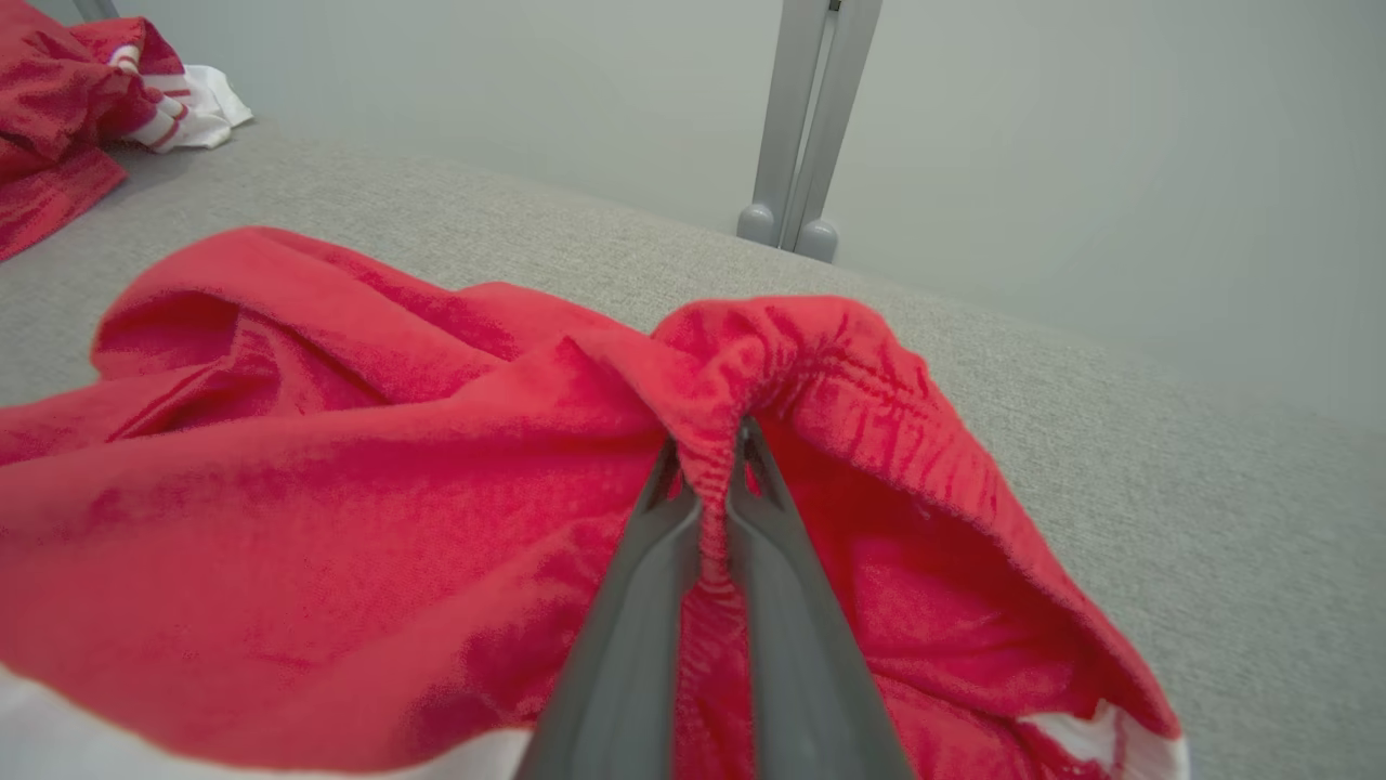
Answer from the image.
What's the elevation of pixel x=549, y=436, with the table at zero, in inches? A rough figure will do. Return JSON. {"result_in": 2}
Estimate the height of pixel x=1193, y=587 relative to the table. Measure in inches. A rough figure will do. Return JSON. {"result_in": 0}
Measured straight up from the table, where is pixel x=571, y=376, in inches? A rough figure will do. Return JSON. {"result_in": 2}
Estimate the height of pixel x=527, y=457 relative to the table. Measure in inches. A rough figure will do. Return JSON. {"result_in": 2}
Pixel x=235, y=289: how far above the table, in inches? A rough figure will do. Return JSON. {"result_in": 2}
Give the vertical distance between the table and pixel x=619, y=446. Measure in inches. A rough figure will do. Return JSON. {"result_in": 2}
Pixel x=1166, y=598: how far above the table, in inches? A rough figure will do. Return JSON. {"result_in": 0}
